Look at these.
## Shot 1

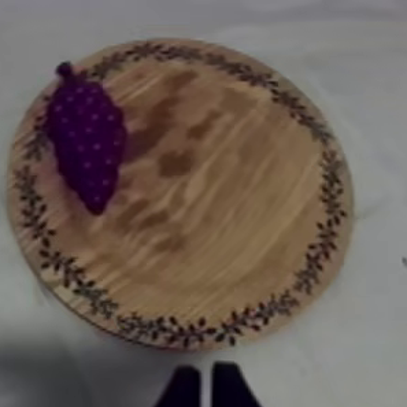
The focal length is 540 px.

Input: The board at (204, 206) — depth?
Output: Roughly 453 millimetres
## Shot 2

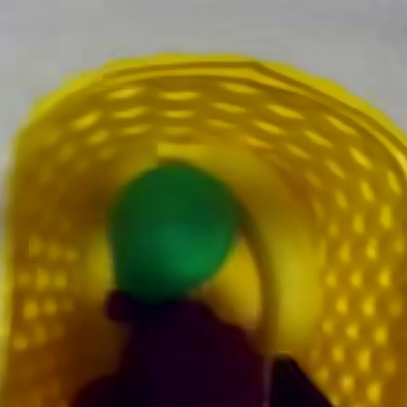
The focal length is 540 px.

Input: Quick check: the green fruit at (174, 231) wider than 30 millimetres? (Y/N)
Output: Y
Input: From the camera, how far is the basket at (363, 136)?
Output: Roughly 228 millimetres
